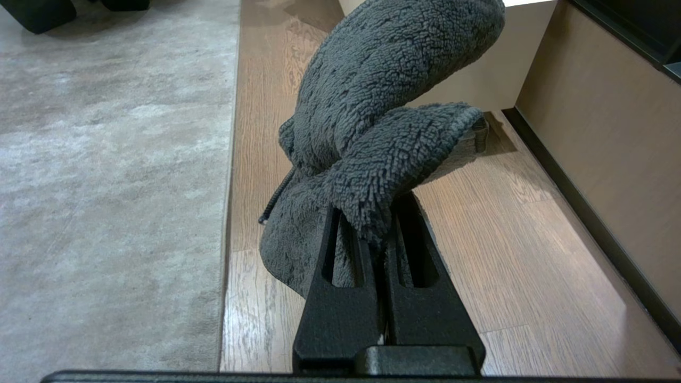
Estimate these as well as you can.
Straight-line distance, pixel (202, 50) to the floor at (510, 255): 1.421 m.
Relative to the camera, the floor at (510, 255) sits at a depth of 0.822 m.
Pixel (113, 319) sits 0.754 m from the camera.
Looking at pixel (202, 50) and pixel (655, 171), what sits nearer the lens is pixel (655, 171).
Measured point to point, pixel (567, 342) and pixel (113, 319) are 0.975 m apart.
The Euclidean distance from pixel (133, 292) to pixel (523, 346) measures 0.869 m.
